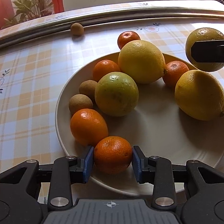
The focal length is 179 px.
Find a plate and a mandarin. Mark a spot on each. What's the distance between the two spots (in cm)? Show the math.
Plate: pixel (162, 136), depth ≈ 18.7 cm
Mandarin: pixel (112, 154), depth ≈ 13.3 cm
Difference across the image ≈ 5.5 cm
Depth difference = 18.7 - 13.3 = 5.4 cm
Straight-line distance = sqrt(difference across the image^2 + depth difference^2) = sqrt(5.5^2 + 5.4^2) = 7.7 cm
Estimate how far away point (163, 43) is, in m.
0.30
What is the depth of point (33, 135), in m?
0.20
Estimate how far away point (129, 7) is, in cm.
42.9
